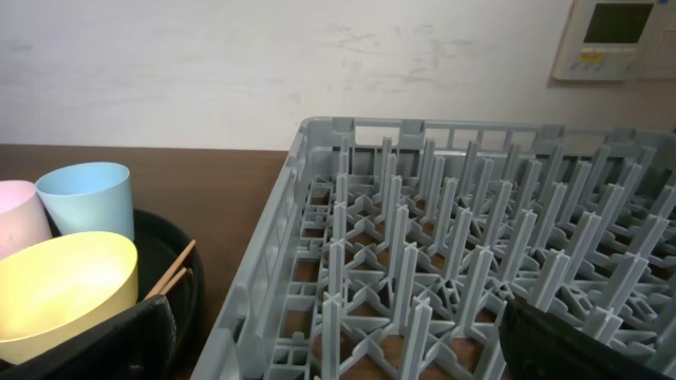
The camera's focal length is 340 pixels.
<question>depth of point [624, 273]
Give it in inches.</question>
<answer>Somewhere near 10.1 in.</answer>
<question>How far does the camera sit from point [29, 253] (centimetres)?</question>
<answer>I'd estimate 29.9 cm.</answer>
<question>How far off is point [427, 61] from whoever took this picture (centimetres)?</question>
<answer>It's roughly 54.8 cm from the lens.</answer>
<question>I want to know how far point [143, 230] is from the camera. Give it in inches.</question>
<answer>Looks like 15.0 in.</answer>
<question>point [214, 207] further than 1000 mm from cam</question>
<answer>no</answer>
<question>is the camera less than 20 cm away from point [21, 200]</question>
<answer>no</answer>
